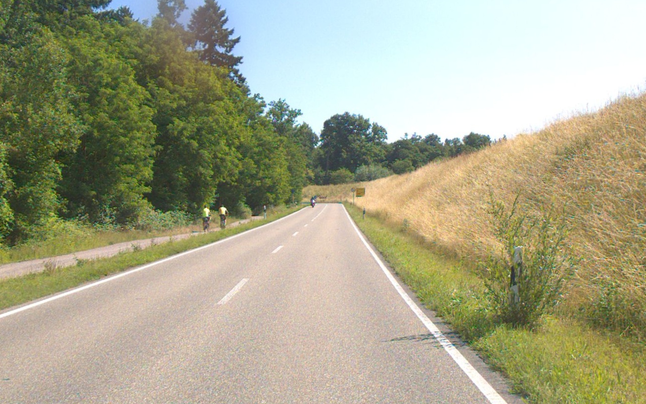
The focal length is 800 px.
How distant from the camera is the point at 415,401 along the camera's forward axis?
20.5 ft

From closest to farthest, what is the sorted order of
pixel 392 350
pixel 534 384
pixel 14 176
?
pixel 534 384 → pixel 392 350 → pixel 14 176

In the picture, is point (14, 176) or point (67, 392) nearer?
point (67, 392)

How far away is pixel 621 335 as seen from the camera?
885cm

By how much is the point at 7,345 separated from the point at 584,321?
6834 millimetres

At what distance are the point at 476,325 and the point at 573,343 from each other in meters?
1.58

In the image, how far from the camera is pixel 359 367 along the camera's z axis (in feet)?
24.6

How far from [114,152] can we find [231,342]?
3800 centimetres

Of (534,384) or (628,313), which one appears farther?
(628,313)

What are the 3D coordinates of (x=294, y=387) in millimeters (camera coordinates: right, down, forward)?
(-239, 1468, 6628)

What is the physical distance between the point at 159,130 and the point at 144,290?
37487mm

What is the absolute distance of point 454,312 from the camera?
35.2 feet

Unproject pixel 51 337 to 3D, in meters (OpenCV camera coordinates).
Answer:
(-3.07, 1.45, 9.04)

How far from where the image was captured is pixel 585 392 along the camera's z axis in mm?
5884

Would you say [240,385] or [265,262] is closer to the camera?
[240,385]

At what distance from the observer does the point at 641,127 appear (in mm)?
19439

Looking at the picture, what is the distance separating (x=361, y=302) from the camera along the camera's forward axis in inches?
489

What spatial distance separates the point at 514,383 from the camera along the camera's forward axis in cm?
684

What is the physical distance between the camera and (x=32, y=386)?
671cm

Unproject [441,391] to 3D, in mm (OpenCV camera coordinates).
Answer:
(968, 1473, 6524)

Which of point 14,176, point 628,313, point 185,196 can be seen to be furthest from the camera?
point 185,196

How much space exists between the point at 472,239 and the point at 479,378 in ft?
39.7

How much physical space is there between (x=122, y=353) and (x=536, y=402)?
13.7 feet
